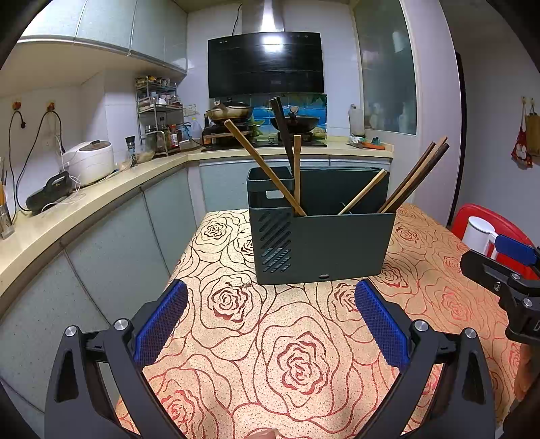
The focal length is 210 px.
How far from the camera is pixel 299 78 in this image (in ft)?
3.972

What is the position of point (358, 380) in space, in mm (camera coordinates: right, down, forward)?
(95, 166, 159)

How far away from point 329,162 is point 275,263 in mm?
918

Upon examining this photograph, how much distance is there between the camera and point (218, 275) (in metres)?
0.335

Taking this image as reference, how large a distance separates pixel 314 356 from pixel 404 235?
36.1cm

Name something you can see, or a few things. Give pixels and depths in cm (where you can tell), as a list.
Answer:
- rose-patterned tablecloth [294, 357]: 19.8 cm
- kitchen counter [68, 216]
- rice cooker [89, 162]
- dark green utensil holder [324, 246]: 27.9 cm

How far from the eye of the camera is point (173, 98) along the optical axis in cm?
124.4

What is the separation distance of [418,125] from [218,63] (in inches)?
53.58

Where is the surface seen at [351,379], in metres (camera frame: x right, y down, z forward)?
(0.087, 0.164, 0.163)

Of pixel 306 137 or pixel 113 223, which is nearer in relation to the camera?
pixel 113 223

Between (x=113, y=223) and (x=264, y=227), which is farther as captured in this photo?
(x=113, y=223)

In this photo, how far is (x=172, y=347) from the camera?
0.205 metres

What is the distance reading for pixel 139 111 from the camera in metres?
1.023

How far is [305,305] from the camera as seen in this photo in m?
0.269

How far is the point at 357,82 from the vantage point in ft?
4.148

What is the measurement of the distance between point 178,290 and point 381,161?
48.26 inches

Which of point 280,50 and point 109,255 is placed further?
point 280,50

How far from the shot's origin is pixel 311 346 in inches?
8.26
